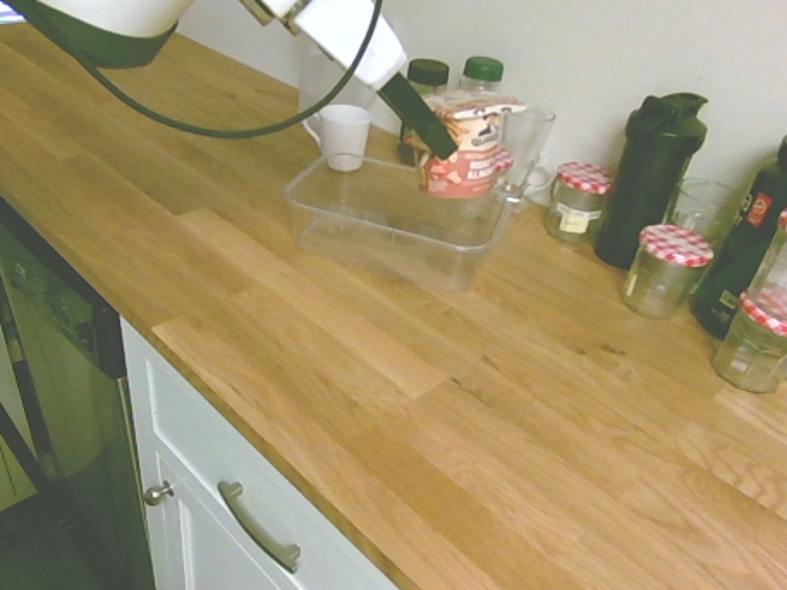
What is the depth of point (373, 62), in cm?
47.1
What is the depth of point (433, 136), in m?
0.567
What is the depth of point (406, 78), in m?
0.532
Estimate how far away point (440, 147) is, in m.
0.574
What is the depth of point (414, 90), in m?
0.539
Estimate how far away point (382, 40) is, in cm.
46.6
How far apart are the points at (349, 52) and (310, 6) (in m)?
0.041
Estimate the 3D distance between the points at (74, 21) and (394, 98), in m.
0.239
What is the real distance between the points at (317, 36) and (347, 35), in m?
0.021
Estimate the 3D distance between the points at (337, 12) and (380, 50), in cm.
3.8
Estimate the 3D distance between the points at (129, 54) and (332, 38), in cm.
13.6
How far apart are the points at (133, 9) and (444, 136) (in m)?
0.264
